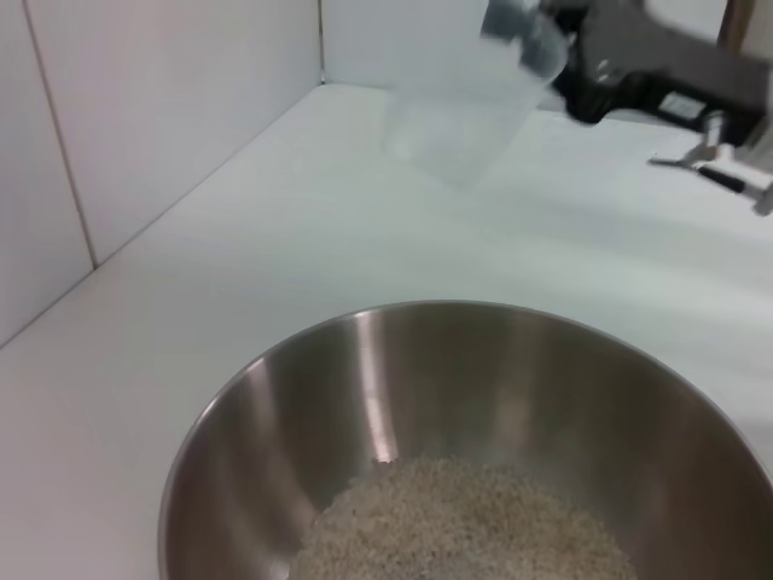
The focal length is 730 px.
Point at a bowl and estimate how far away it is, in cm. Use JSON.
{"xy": [529, 392], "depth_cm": 36.4}
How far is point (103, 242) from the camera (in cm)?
53.4
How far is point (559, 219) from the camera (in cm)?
58.6
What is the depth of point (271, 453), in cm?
33.1
